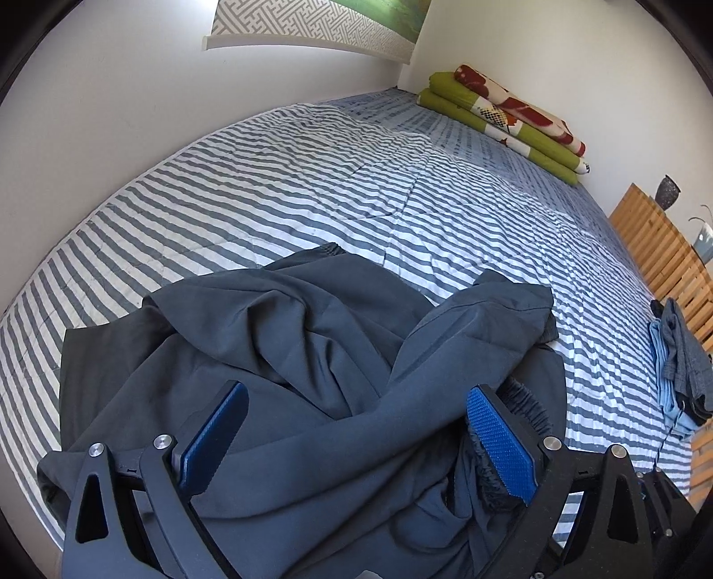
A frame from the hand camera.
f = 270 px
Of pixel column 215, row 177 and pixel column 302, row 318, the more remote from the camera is pixel column 215, row 177.
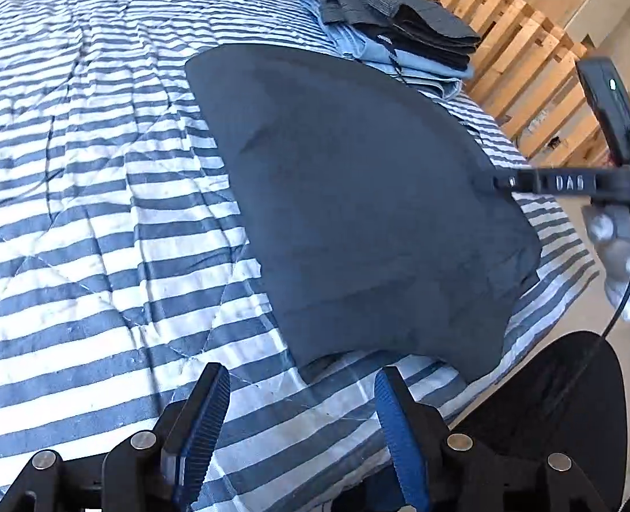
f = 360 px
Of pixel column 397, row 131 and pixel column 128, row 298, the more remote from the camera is pixel column 397, row 131.
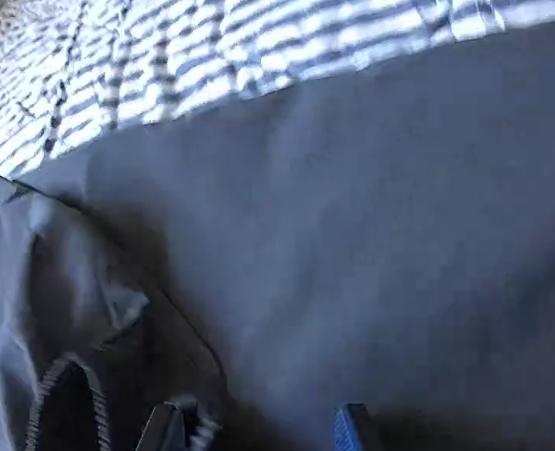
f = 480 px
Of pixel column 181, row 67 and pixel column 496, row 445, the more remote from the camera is pixel column 181, row 67.
